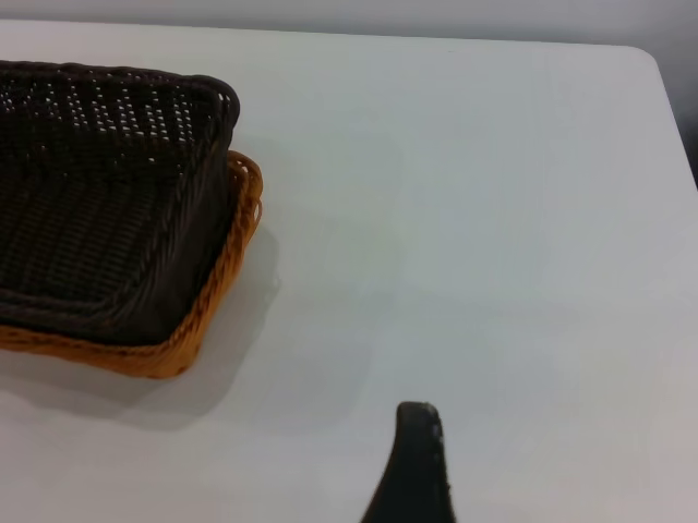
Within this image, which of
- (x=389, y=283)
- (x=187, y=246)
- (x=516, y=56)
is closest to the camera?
(x=187, y=246)

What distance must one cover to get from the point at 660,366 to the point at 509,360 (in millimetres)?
114

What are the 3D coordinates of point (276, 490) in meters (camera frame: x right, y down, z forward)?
(-0.047, 0.156, 0.464)

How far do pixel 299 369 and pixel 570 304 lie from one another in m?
0.228

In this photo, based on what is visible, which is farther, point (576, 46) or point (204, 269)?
point (576, 46)

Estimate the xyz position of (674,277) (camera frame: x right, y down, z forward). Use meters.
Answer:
(0.277, 0.008, 0.561)

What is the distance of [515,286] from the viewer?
558mm

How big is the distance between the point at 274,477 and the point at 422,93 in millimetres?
421

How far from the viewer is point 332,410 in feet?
1.630

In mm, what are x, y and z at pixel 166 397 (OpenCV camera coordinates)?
(-134, 98, 505)

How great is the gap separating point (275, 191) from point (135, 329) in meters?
0.245

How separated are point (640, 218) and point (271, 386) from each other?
359 mm

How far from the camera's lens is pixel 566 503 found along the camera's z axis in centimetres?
45.7

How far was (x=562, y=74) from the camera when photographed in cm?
70.9

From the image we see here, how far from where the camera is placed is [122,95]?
505mm

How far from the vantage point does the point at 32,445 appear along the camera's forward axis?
0.485m

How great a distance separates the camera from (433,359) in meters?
0.520

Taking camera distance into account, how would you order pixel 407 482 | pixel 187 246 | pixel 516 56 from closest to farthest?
pixel 407 482
pixel 187 246
pixel 516 56

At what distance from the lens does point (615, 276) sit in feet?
1.845

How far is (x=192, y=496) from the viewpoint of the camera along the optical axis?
46.3 cm

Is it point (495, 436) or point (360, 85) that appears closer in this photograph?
point (495, 436)

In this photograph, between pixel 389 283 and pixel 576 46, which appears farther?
pixel 576 46

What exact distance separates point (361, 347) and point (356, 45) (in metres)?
0.378
